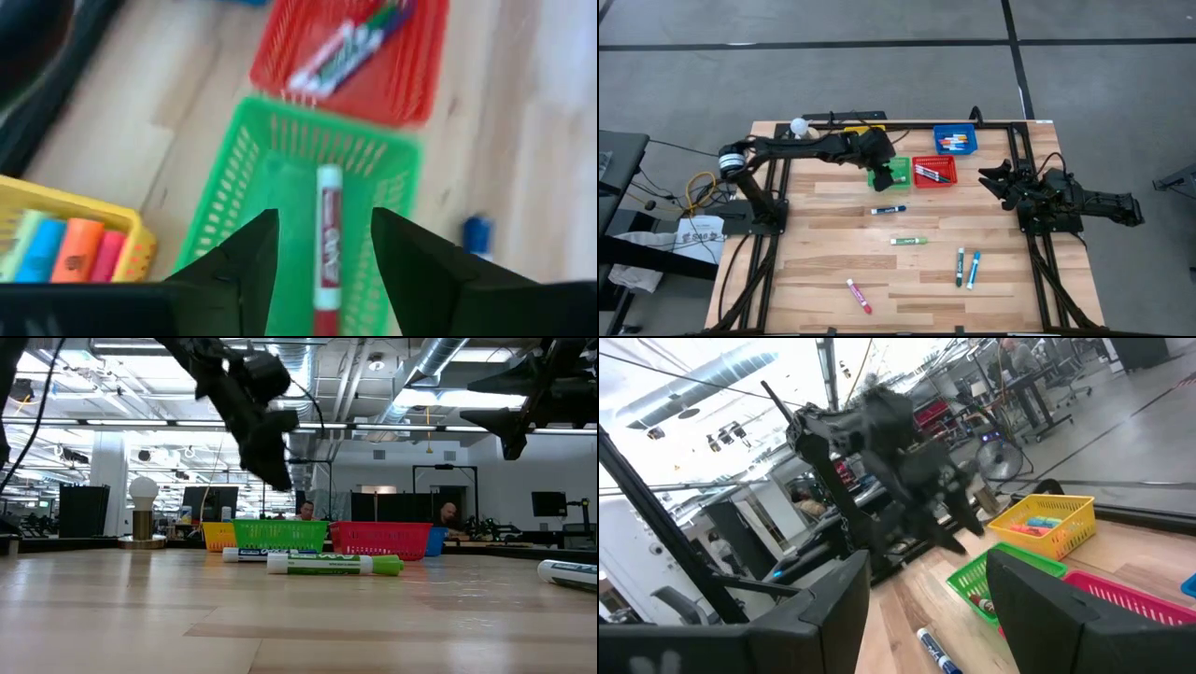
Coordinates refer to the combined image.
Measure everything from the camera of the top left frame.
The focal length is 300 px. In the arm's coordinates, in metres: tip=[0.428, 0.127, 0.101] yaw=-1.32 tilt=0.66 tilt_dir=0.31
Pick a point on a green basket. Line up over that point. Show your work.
Green basket: pixel (261, 177)
Going straight down, the gripper lands at: (323, 242)
Gap right in the image ≈ -0.045 m
Gap up in the image ≈ 0.049 m
Image right, in the arm's axes = (cos(yaw), sin(yaw)) = (cos(-1.32), sin(-1.32)) = (0.248, -0.969)
Image up, in the arm's axes = (-sin(yaw), cos(yaw)) = (0.969, 0.248)
Move = gap right × image right + gap up × image up = -0.045 × (0.248, -0.969) + 0.049 × (0.969, 0.248) = (0.036, 0.056) m
Target = tip + move = (0.428, 0.127) + (0.036, 0.056) = (0.464, 0.183) m
Distance to move = √(0.036² + 0.056²) = 0.067 m
Lined up before the move (within 0.02 m)? 0.067 ≥ 0.02, so no
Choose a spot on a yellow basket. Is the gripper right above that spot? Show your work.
Yellow basket: pixel (64, 242)
Going straight down, the gripper lands at: (323, 242)
Gap right in the image ≈ -0.157 m
Gap up in the image ≈ -0.002 m
Image right, in the arm's axes = (cos(yaw), sin(yaw)) = (cos(-1.32), sin(-1.32)) = (0.248, -0.969)
Image up, in the arm's axes = (-sin(yaw), cos(yaw)) = (0.969, 0.248)
Move = gap right × image right + gap up × image up = -0.157 × (0.248, -0.969) + (-0.002) × (0.969, 0.248) = (-0.041, 0.152) m
Target = tip + move = (0.428, 0.127) + (-0.041, 0.152) = (0.387, 0.279) m
Distance to move = √((-0.041)² + 0.152²) = 0.157 m
Lined up (within 0.02 m)? 0.157 ≥ 0.02, so no
